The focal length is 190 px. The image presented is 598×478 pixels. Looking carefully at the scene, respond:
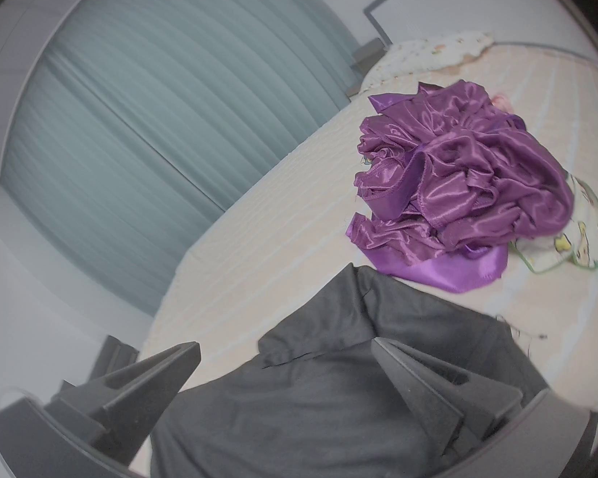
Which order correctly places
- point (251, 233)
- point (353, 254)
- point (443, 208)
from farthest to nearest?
point (251, 233) → point (353, 254) → point (443, 208)

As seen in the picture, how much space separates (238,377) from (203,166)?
140.6 centimetres

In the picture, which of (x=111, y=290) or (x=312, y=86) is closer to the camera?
(x=312, y=86)

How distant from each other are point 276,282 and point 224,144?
126.7cm

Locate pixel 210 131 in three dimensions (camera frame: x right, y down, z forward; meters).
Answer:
(-0.609, -0.767, 1.140)

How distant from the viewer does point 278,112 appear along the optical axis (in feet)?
3.94

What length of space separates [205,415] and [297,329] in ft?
0.66

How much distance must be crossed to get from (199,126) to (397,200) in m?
1.43

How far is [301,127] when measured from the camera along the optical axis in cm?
128.9

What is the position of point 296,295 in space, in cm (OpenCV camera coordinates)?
(-0.4, 8.4, 27.3)

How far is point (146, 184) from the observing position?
1161 mm

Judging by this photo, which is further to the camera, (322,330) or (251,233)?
(251,233)

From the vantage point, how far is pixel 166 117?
993mm

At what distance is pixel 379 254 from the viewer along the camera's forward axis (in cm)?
21.1

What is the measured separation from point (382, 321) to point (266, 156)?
139.5cm

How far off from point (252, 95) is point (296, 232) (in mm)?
1252

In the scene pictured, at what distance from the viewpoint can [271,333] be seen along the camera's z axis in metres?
0.23

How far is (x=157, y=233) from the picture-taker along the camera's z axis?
1.36 m

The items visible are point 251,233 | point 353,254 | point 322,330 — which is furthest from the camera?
point 251,233

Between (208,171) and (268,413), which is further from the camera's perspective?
(208,171)

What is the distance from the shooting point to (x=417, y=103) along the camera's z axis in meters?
0.23

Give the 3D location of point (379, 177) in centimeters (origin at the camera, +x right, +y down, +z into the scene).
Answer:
(10.7, -8.1, 23.7)

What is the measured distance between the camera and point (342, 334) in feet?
0.58
